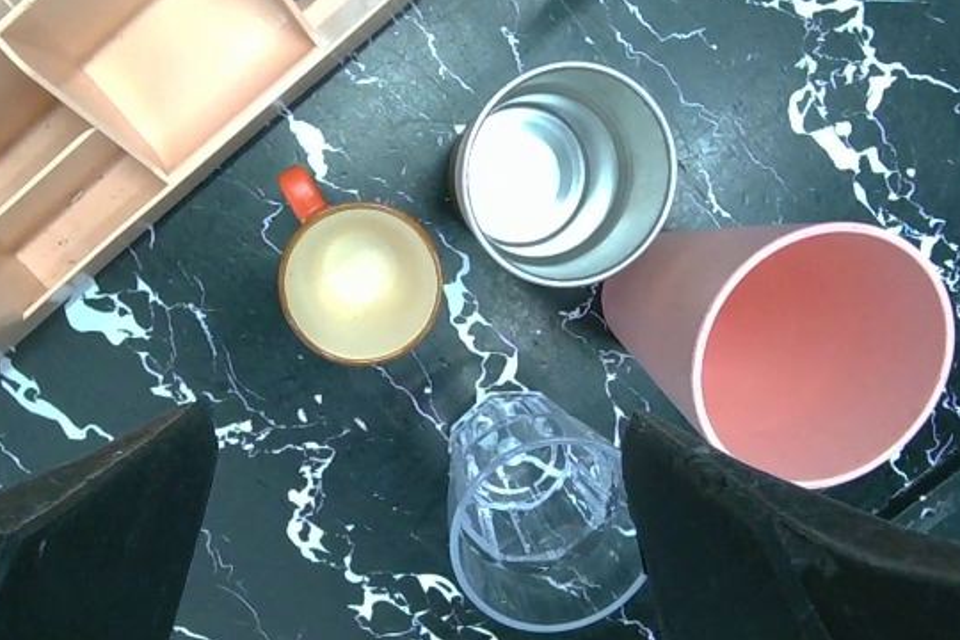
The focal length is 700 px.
1. Which is closer to the end-of-arm tool, the pink cup @ (797, 340) or the orange-red cup @ (358, 276)?
orange-red cup
2. How much more forward travel do the fingers need to be level with the peach slotted organizer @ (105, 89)? Measure in m.
0.170
3. The gripper needs to line up with the peach slotted organizer; what side-to-side move does that take? Measure in m. Use signs: + is right.
-0.126
